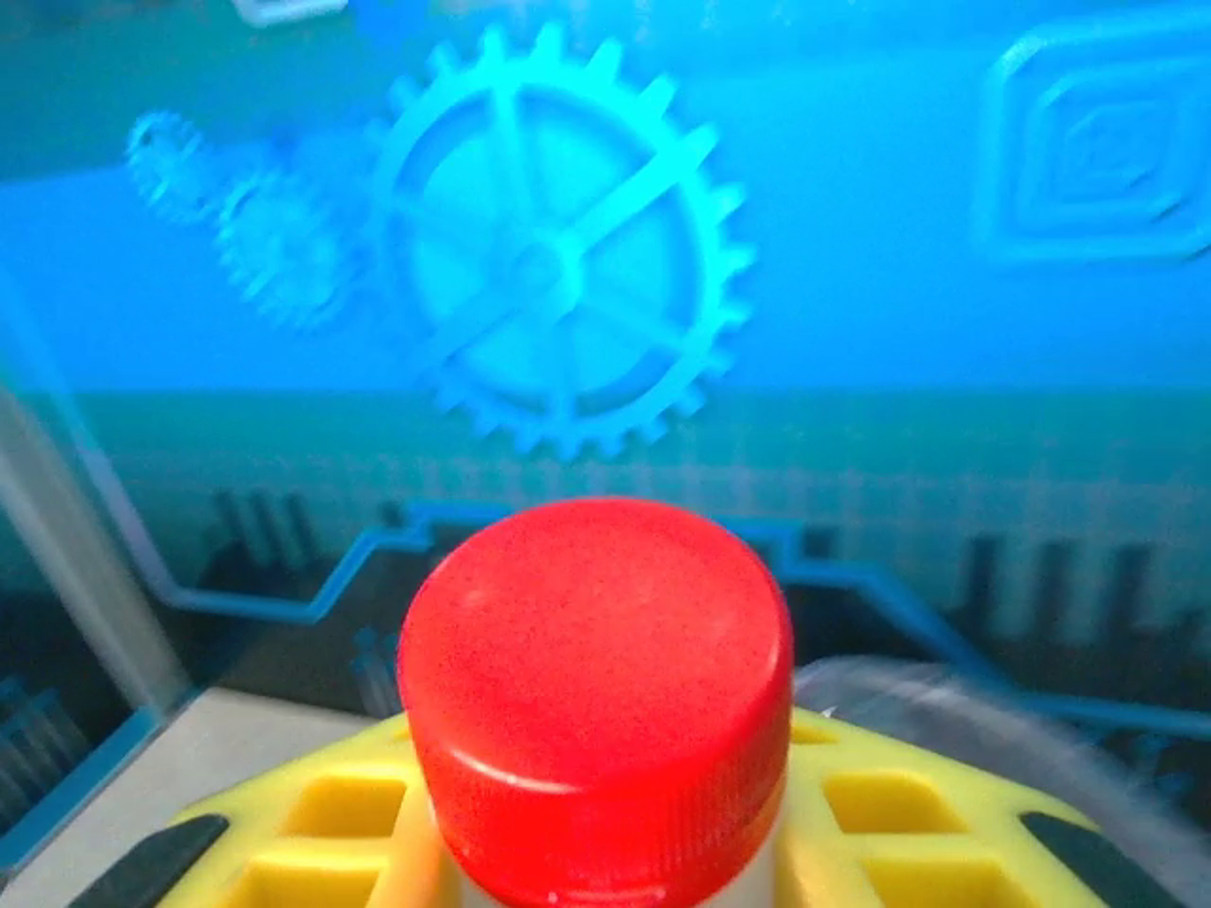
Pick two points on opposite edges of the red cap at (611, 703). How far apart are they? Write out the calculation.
Real size ~ 3.0 cm
Edge pixels: (405, 703), (789, 703)
Size in pixels = 789 - 405 = 384 px
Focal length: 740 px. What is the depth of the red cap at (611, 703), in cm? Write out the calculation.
Depth = focal length * real size / size in pixels = 740 * 3.0 / 384 = 5.8 cm
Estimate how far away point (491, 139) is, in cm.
46.9
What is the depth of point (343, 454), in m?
0.643
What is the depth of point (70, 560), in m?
0.808
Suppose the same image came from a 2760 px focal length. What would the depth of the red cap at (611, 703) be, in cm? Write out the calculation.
Depth = focal length * real size / size in pixels = 2760 * 3.0 / 384 = 21.6 cm
